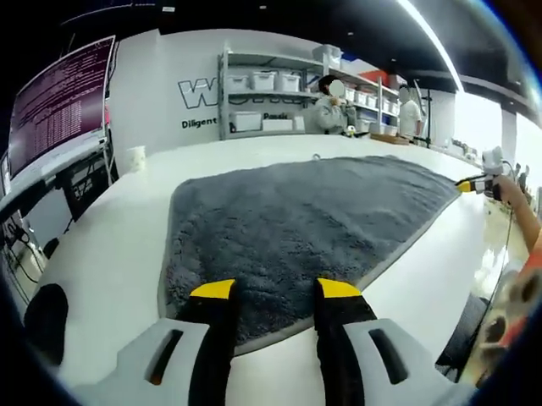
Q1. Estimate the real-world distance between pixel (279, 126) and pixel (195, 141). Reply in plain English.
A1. Pixel (195, 141) lies at a distance from pixel (279, 126) of about 1279 mm.

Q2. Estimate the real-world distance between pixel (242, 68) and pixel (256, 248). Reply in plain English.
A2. Pixel (256, 248) lies at a distance from pixel (242, 68) of about 2926 mm.

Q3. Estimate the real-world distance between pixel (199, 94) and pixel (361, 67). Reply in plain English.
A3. Pixel (361, 67) lies at a distance from pixel (199, 94) of about 3719 mm.

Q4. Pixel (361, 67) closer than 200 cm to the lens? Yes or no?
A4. no

